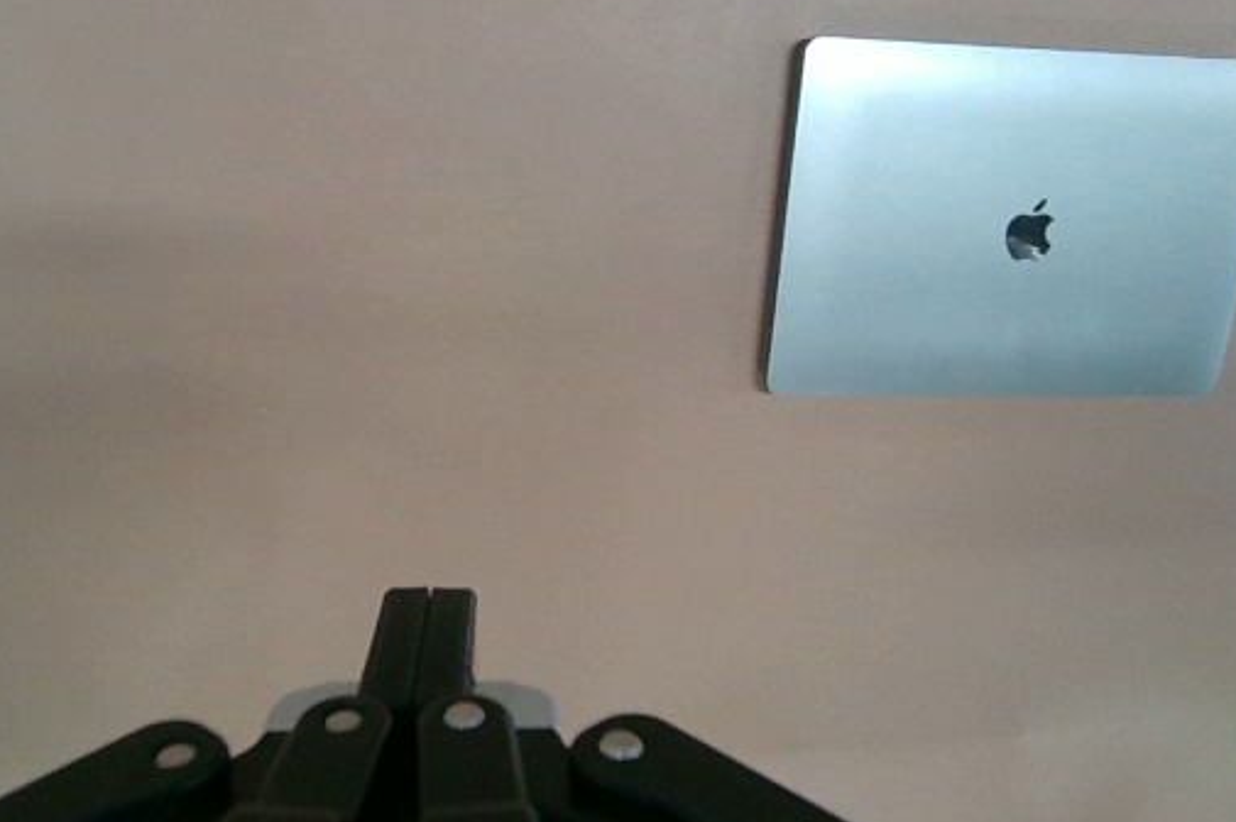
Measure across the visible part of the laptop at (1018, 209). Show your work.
Physical span ≈ 21.2 cm
Endpoints: (1008, 396), (1027, 49)
Span in the image = √((1027 - 1008)² + (396 - 49)²) = 348 px
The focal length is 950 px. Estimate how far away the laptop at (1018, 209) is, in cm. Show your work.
Distance from the camera = focal length × physical span / span in the image = 950 × 21.2 / 348 = 57.9 cm
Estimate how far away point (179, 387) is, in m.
0.54
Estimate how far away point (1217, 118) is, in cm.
56.6
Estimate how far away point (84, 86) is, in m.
0.49
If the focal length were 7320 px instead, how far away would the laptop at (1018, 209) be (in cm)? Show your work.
Distance from the camera = focal length × physical span / span in the image = 7320 × 21.2 / 348 = 445.9 cm
